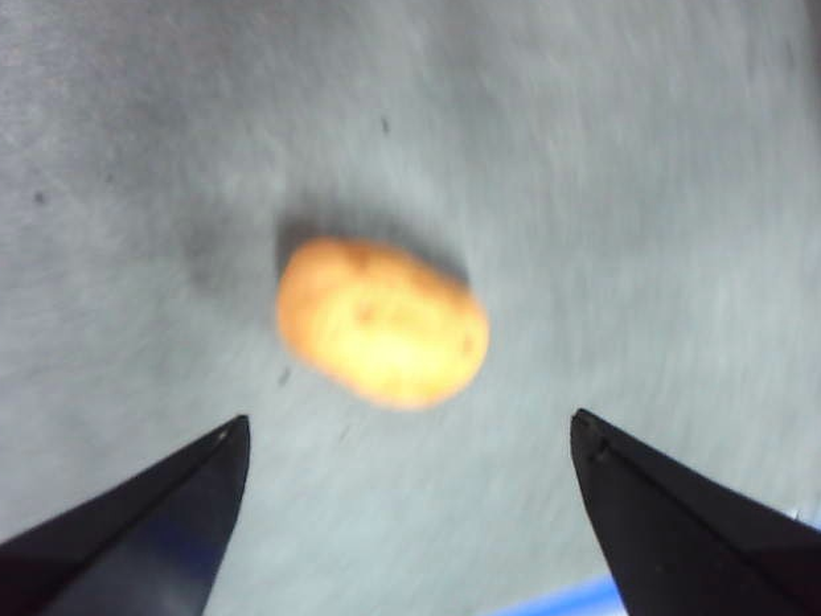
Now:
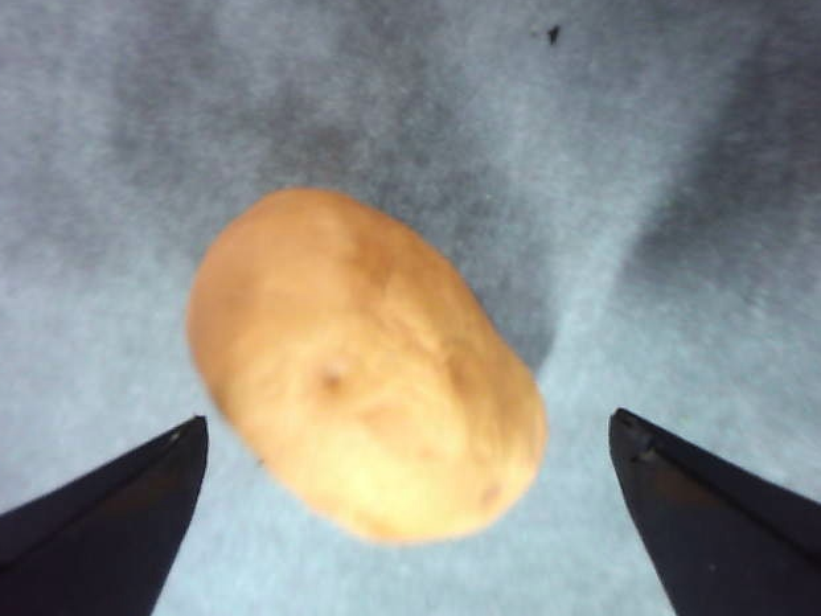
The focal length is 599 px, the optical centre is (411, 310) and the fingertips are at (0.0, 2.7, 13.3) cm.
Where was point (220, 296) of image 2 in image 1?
[293, 306]
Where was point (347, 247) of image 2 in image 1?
[344, 254]
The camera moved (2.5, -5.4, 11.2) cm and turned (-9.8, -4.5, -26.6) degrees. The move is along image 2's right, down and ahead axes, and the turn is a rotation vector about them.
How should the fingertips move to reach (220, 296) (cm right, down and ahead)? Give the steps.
Match in image 1: (293, 306)
Lens distortion: small
Without the rotation = (293, 306) rotated by (9.8, 4.5, 26.6) degrees = (376, 164)
Parallax in x = 376 - 220 = 156 px
Pixels from centre = 376 - 411 = -35 px
Depth = (focal length · move right - pixels from centre · move ahead) / parallax = (599 · 2.5 - (-35) · 11.2) / 156 = (1497.5 - (-392)) / 156 = 1889.5 / 156 = 12.1 cm
Right of the camera = (x - centre x) · depth / focal length = (220 - 411) · 12.1 / 599 = -3.9 cm
Down from the camera = (y - centre y) · depth / focal length = (296 - 310) · 12.1 / 599 = -0.3 cm
From the fingertips = (right, down, depth) - fingertips = (-3.9, -0.3, 12.1) - (0.0, 2.7, 13.3) = (-3.9, -3.0, -1.2) cm
Would closing now pinch that exact spot? no
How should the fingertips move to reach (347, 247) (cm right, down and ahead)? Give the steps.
Match in image 1: (344, 254)
Lens distortion: small
Without the rotation = (344, 254) rotated by (9.8, 4.5, 26.6) degrees = (445, 138)
Parallax in y = 138 - 247 = -109 px
Pixels from centre = 138 - 310 = -172 px
Depth = (focal length · move down - pixels from centre · move ahead) / parallax = (599 · (-5.4) - (-172) · 11.2) / (-109) = (-3234.6 - (-1926.4)) / (-109) = -1308.2 / (-109) = 12.0 cm
Right of the camera = (x - centre x) · depth / focal length = (347 - 411) · 12.0 / 599 = -1.3 cm
Down from the camera = (y - centre y) · depth / focal length = (247 - 310) · 12.0 / 599 = -1.3 cm
From the fingertips = (right, down, depth) - fingertips = (-1.3, -1.3, 12.0) - (0.0, 2.7, 13.3) = (-1.3, -4.0, -1.3) cm
Would closing now pinch that exact spot? no
